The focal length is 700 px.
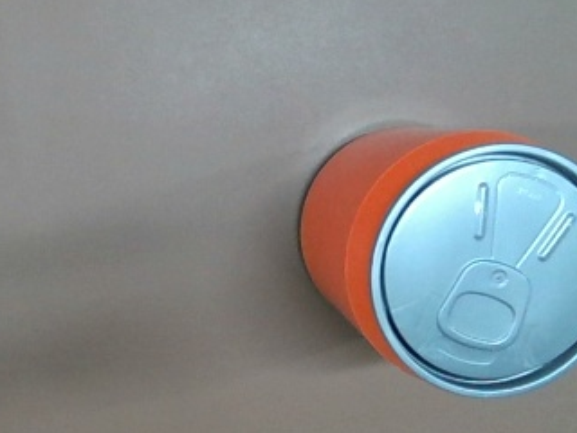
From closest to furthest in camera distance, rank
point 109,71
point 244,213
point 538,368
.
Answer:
1. point 538,368
2. point 109,71
3. point 244,213

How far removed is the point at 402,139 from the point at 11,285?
366mm

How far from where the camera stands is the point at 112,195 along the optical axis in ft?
2.020

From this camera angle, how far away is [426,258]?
462 mm

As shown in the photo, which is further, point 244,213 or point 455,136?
point 244,213

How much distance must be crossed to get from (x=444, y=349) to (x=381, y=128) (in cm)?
23.9

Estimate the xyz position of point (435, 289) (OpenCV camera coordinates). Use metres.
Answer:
(0.093, 0.047, 0.466)

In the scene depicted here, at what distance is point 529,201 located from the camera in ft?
1.534

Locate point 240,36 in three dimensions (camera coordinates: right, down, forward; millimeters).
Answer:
(-43, -157, 613)

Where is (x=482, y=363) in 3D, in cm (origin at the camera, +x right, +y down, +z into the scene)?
(12.6, 9.7, 48.0)

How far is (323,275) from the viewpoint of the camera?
56.8 centimetres

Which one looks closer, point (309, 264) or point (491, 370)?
point (491, 370)

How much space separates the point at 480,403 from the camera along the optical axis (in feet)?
2.300

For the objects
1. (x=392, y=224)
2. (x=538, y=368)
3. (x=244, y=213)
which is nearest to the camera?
(x=392, y=224)

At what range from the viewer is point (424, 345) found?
0.470m

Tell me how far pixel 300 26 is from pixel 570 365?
0.344 m

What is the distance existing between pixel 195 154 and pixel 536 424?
423mm

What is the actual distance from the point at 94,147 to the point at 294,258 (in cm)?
20.9

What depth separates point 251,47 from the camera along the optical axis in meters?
0.616

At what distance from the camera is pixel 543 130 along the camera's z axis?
66.9 centimetres

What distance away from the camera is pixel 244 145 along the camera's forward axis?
0.628 m

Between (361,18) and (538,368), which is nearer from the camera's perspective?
(538,368)

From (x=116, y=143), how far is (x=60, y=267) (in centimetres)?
12.5
